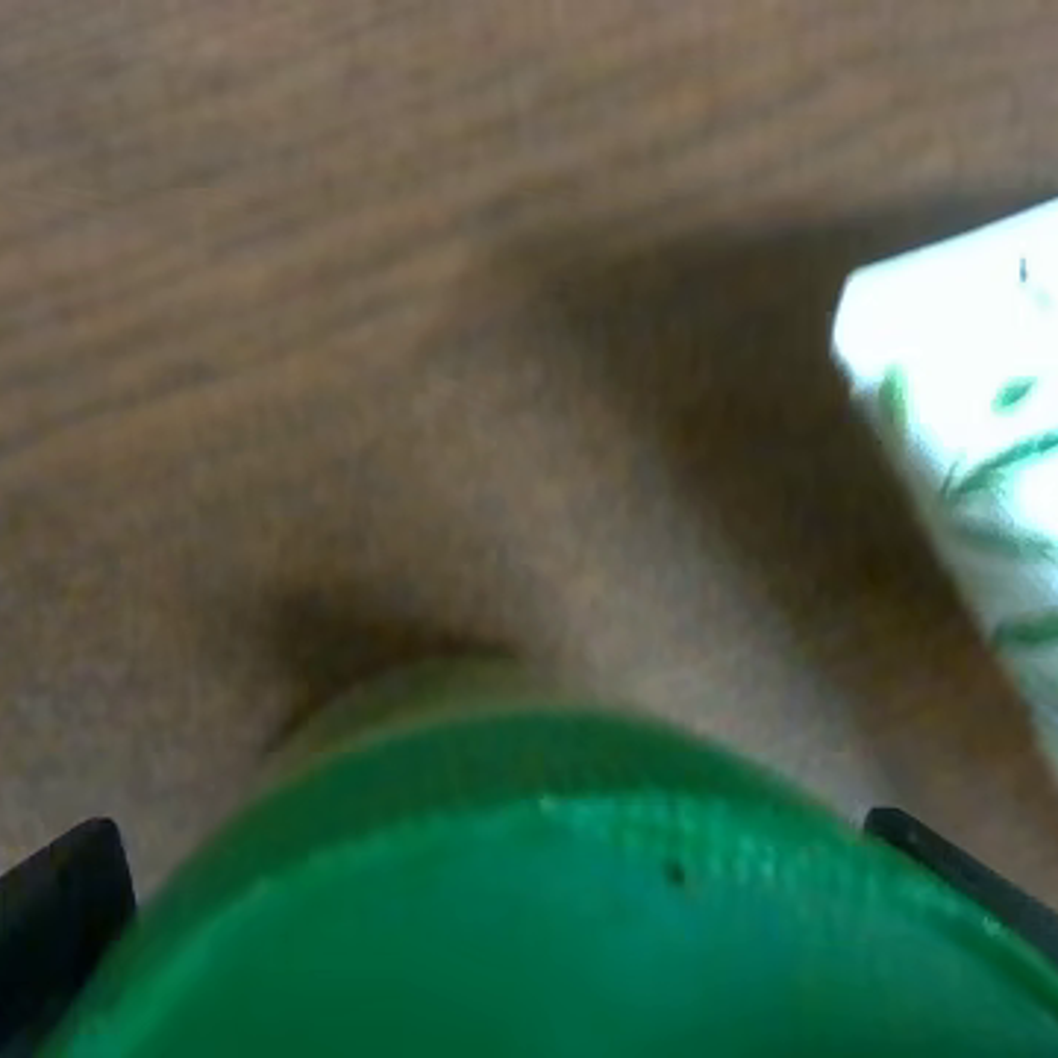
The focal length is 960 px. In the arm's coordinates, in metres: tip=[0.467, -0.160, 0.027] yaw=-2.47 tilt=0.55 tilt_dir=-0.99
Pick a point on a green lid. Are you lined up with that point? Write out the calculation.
Green lid: at (527, 883)
Spot straight below the gripper: (488, 868)
Error right in the picture ≈ 0.000 m
Error up in the picture ≈ 0.010 m
Picture right, in the arm's axes = (cos(yaw), sin(yaw)) = (cos(-2.47), sin(-2.47)) = (-0.783, -0.622)
Picture up, in the arm's axes = (-sin(yaw), cos(yaw)) = (0.622, -0.783)
Move = error right · picture right + error up · picture up = 0.000 · (-0.783, -0.622) + 0.010 · (0.622, -0.783) = (0.006, -0.008) m
Target = tip + move = (0.467, -0.160) + (0.006, -0.008) = (0.473, -0.168) m
Distance to move = √(0.006² + (-0.008)²) = 0.010 m
Lined up (within 0.02 m)? 0.010 < 0.02, so yes
